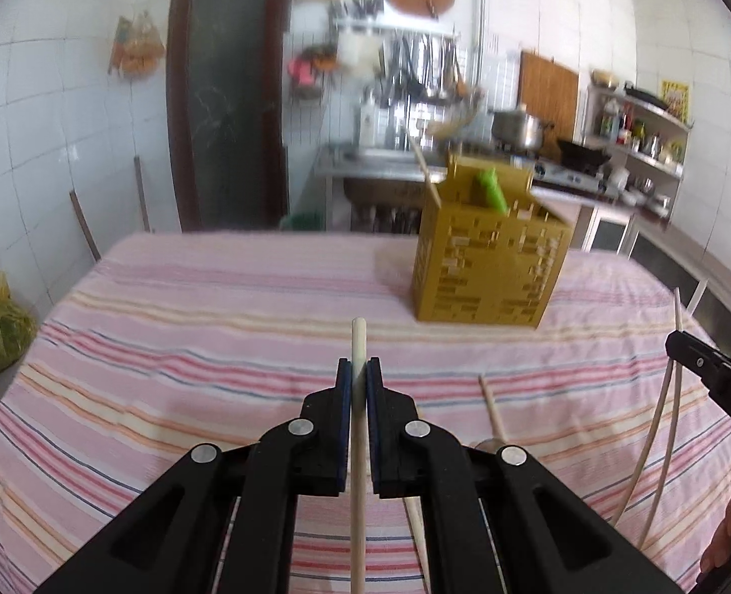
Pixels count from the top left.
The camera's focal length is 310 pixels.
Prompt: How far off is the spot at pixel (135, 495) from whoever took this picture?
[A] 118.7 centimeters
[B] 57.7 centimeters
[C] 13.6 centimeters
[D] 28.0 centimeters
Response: C

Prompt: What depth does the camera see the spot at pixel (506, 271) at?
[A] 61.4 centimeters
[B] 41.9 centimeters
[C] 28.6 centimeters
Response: C

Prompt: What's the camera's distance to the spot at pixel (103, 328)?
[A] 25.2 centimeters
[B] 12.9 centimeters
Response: A

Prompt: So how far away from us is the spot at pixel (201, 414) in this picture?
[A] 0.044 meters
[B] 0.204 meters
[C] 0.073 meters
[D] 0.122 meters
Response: B

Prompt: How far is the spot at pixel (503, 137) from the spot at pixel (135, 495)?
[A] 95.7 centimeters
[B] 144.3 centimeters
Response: B

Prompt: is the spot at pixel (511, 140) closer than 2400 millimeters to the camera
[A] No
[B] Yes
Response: B

